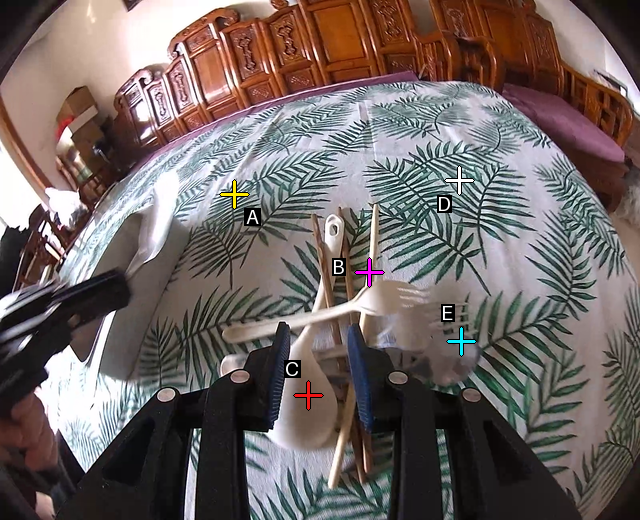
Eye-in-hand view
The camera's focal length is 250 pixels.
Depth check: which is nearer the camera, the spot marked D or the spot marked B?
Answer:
the spot marked B
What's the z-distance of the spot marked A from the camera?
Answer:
around 29.5 centimeters
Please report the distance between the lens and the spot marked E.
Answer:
around 12.9 centimeters
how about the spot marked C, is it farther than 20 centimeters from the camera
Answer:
no
